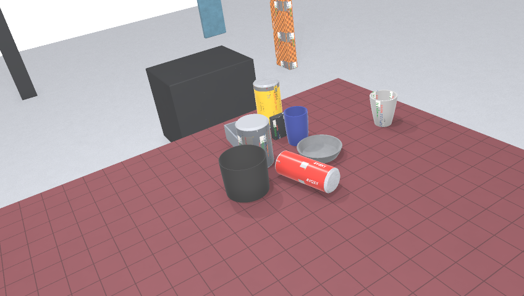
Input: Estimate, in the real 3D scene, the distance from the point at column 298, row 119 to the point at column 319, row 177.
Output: 7.7 inches
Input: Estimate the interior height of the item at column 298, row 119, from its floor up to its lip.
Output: 3.1 inches
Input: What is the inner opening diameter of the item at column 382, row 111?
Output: 2.3 inches
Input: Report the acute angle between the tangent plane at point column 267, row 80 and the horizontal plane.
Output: 0°
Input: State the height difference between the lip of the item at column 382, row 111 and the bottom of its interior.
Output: 2.9 inches
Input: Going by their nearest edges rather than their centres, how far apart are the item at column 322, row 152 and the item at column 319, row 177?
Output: 0.9 inches
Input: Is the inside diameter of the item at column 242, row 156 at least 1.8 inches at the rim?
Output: Yes
